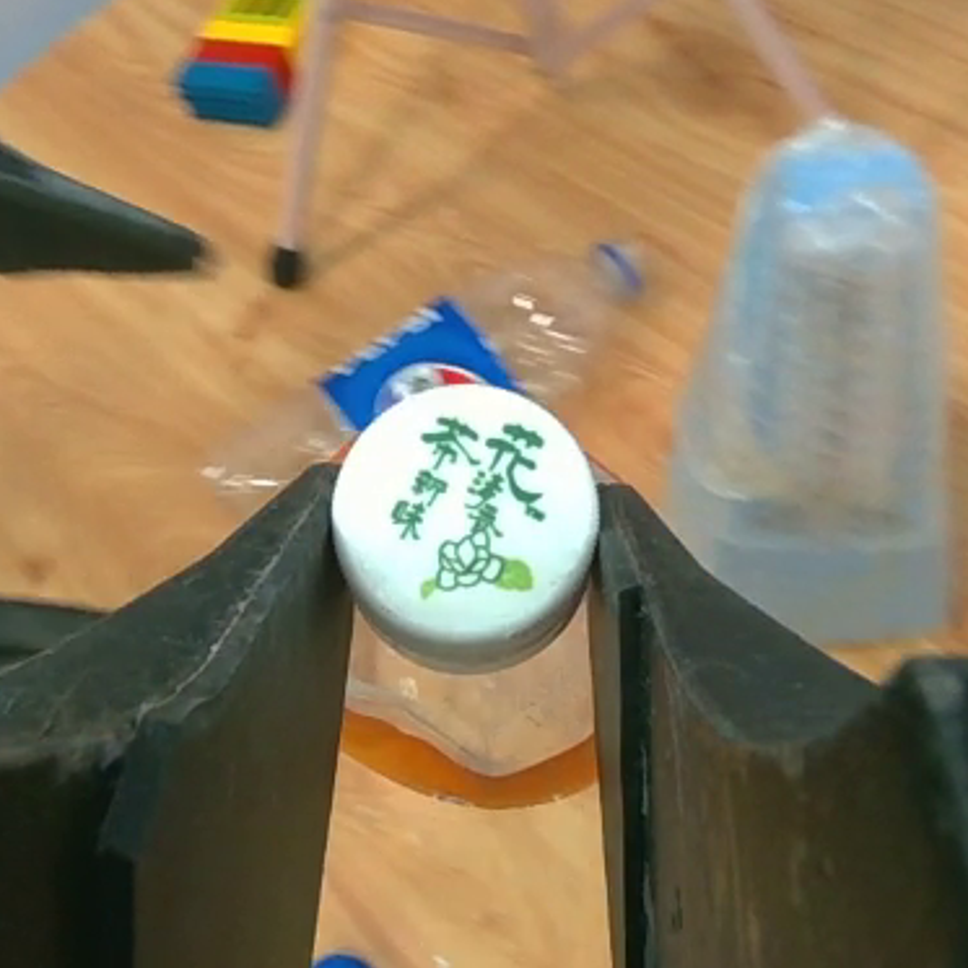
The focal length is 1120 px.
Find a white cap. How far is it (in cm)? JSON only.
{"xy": [460, 509], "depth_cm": 11.8}
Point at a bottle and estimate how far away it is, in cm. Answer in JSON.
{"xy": [515, 330], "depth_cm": 51.9}
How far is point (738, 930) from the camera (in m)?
0.06
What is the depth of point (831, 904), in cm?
4.1
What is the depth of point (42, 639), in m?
0.21
